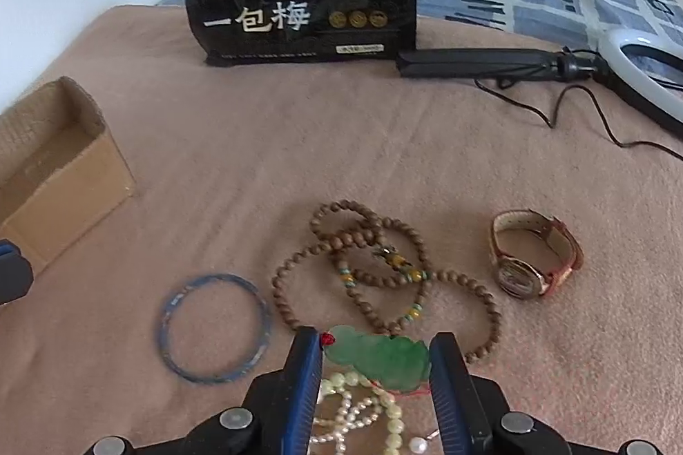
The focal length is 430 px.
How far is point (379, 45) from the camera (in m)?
0.396
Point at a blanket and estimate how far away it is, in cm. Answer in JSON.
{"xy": [643, 371], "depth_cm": 20.5}
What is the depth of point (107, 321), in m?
0.234
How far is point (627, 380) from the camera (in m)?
0.203
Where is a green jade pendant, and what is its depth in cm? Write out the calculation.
Position in the image: (380, 354)
Endpoints: (372, 381), (381, 334)
Size in the image = sqrt((381 - 372)**2 + (381 - 334)**2) = 48 px
True size ~ 1.4 cm
Distance = focal length * true size / size in the image = 430 * 1.4 / 48 = 12.5 cm
